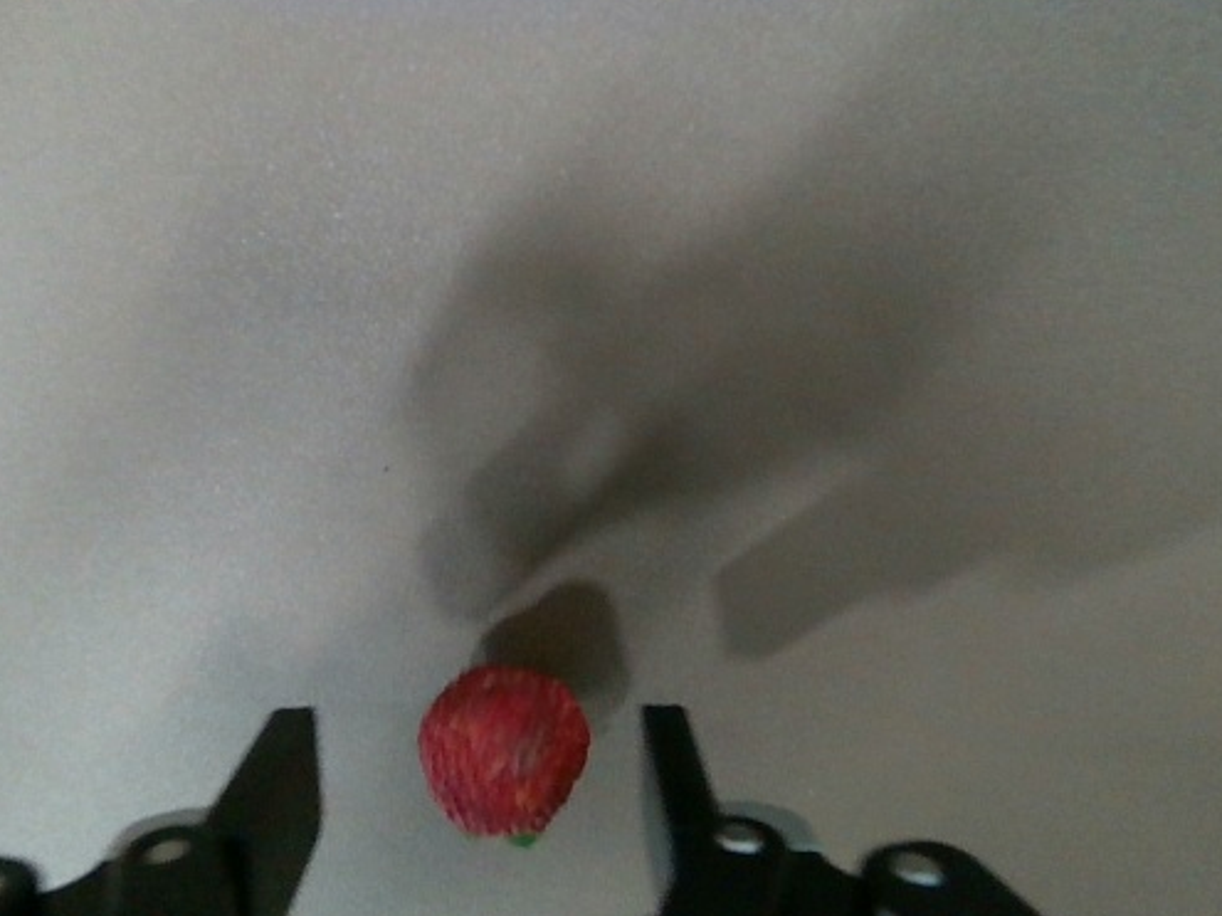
the red strawberry width across:
27 mm
